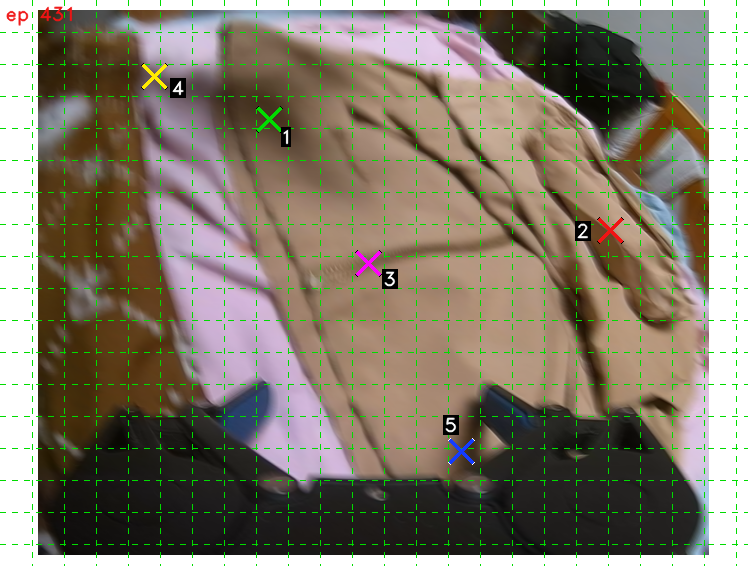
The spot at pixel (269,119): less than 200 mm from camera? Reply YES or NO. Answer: NO
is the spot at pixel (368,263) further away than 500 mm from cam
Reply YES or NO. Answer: NO
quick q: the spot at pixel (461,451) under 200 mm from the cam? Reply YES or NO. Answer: YES
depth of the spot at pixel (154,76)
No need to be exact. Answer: 247 mm
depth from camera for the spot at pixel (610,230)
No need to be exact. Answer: 284 mm
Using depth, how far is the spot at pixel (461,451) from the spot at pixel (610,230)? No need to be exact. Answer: 276 mm
